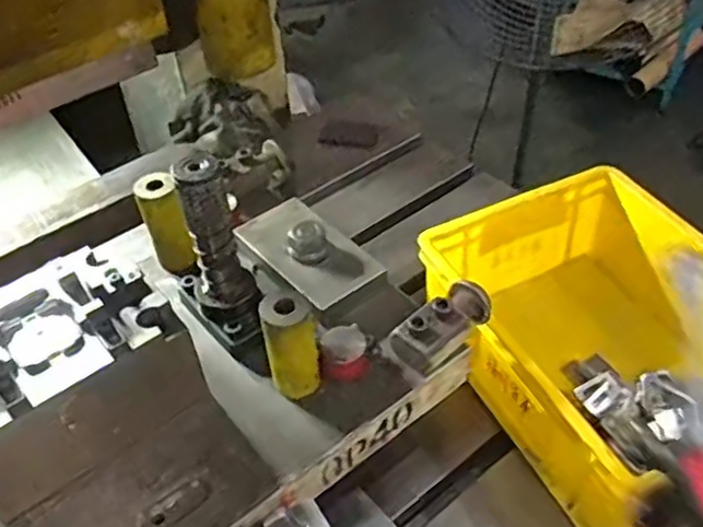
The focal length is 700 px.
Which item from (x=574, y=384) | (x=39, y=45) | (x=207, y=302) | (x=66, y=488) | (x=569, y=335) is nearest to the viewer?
(x=39, y=45)

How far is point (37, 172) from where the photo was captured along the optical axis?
1232mm

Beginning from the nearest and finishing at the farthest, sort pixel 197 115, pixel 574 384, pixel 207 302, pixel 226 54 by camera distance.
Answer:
1. pixel 226 54
2. pixel 207 302
3. pixel 574 384
4. pixel 197 115

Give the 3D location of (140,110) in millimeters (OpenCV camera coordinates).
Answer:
(-370, -266, 1235)

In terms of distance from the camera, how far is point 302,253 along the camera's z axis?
0.68 m

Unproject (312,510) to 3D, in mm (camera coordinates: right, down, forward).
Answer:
(-28, 180, 501)

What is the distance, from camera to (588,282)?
83.7 cm

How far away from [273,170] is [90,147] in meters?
0.64

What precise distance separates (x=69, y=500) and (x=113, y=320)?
0.14 m

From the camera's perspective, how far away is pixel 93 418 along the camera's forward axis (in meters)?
0.56

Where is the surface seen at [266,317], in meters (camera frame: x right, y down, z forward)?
(-0.066, 0.043, 0.537)

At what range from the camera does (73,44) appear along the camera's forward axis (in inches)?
13.16

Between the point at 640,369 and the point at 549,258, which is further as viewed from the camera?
the point at 549,258

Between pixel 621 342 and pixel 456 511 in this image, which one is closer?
pixel 456 511

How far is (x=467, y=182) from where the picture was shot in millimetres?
1049

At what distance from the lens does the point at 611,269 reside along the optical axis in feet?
2.74

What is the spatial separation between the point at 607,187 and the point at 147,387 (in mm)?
564

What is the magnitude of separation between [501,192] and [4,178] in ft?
2.78

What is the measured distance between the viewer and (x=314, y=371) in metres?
0.58

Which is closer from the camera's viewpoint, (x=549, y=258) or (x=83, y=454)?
(x=83, y=454)

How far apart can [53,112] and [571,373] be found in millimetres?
995

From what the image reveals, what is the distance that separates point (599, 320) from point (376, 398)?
1.170ft

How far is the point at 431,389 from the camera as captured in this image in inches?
24.37
